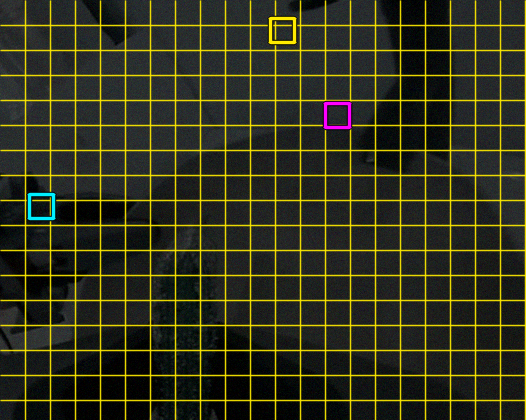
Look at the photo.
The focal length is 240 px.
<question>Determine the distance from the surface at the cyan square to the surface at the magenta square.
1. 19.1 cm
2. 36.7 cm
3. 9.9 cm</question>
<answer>2. 36.7 cm</answer>
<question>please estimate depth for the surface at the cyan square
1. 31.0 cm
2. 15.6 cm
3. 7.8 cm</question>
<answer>2. 15.6 cm</answer>
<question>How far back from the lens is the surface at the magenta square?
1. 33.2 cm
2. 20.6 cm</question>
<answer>1. 33.2 cm</answer>
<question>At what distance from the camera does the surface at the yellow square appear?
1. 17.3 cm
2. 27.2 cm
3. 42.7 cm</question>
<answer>2. 27.2 cm</answer>
